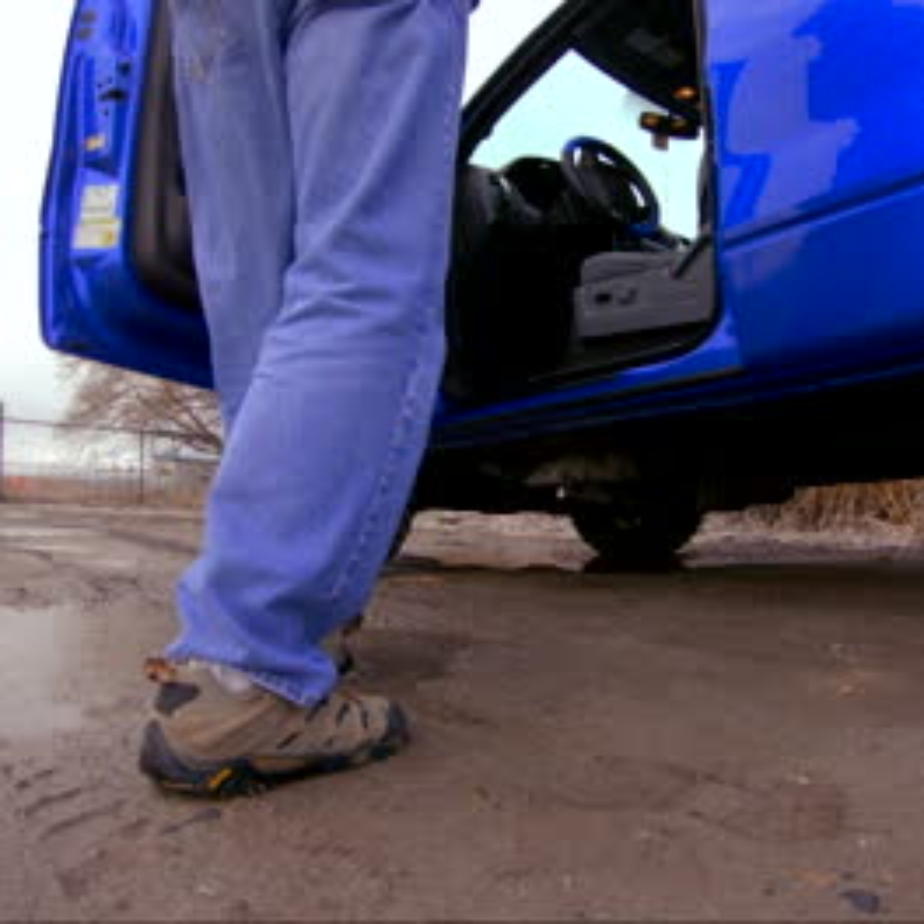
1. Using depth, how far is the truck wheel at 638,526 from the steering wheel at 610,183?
About 94 centimeters.
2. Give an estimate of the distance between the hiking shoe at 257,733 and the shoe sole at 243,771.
About 4 centimeters.
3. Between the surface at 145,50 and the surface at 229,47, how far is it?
About 65 centimeters.
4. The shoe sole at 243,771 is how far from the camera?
About 127 centimeters.
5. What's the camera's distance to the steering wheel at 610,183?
About 323 centimeters.
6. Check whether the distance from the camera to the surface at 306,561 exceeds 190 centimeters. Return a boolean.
False
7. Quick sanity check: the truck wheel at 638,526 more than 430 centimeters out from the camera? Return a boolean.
False
